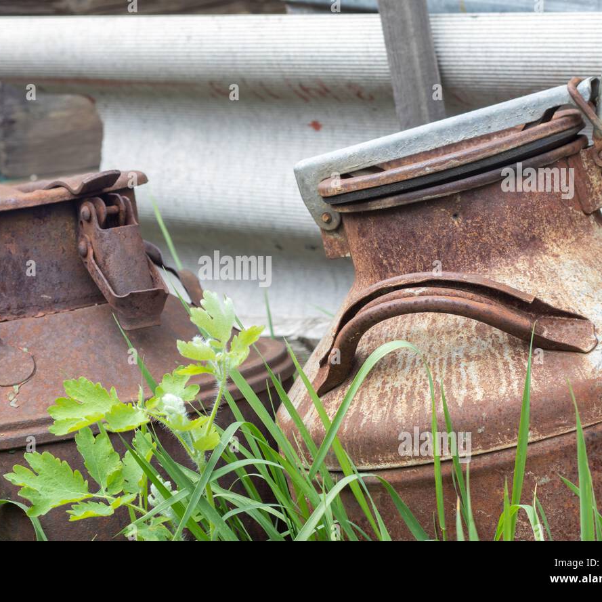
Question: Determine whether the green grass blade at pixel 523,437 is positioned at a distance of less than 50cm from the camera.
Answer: No.

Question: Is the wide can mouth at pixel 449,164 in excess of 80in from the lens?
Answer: No.

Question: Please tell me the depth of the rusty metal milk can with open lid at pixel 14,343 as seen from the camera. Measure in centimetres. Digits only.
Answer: 105.4

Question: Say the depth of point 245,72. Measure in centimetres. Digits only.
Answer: 134.5

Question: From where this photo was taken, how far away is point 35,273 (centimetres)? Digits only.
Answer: 108.1

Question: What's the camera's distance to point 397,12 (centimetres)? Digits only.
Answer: 116.3

